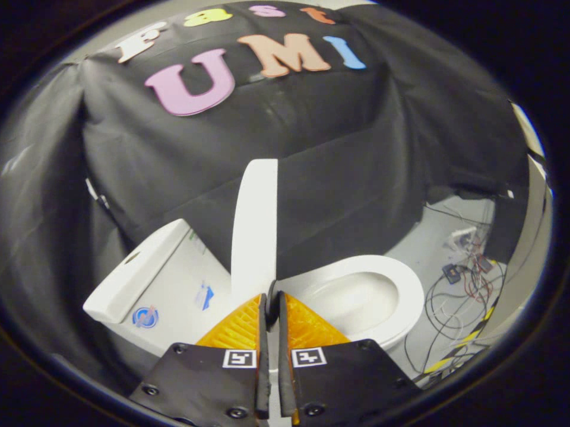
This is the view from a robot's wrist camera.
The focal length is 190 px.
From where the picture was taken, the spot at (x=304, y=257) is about 0.833 meters away.
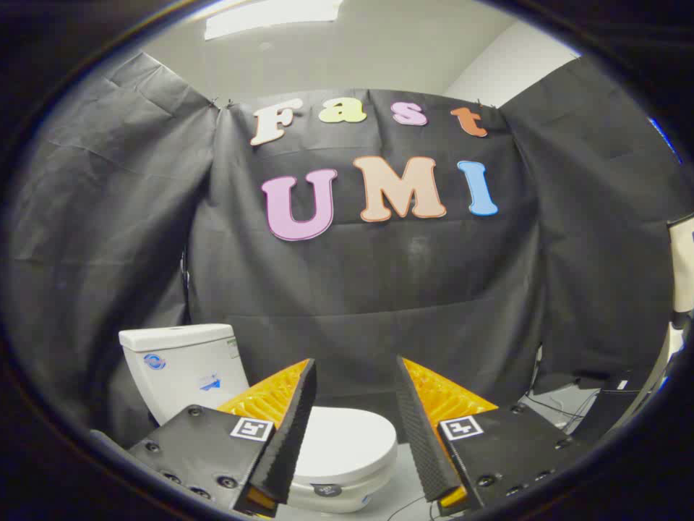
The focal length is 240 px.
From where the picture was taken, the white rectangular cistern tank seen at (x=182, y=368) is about 0.379 meters away.
